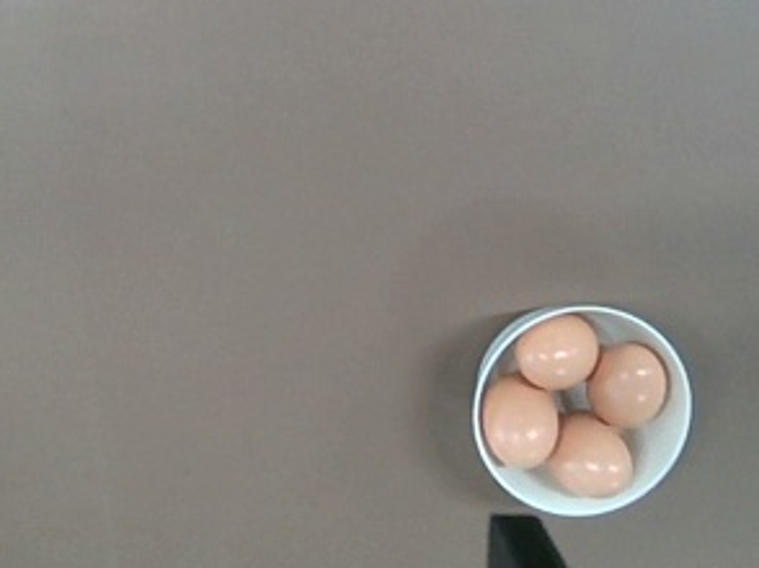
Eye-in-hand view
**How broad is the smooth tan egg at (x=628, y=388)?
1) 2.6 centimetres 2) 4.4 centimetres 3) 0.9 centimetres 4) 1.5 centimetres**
2

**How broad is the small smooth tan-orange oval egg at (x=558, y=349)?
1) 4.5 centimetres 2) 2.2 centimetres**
1

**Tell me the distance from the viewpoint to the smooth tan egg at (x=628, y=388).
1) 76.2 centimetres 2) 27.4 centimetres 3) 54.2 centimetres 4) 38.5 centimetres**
3

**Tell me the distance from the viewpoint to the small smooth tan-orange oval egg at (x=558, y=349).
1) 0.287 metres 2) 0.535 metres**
2

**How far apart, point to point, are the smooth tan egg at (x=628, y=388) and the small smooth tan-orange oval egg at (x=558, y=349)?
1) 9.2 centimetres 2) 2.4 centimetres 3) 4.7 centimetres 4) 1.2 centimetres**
3

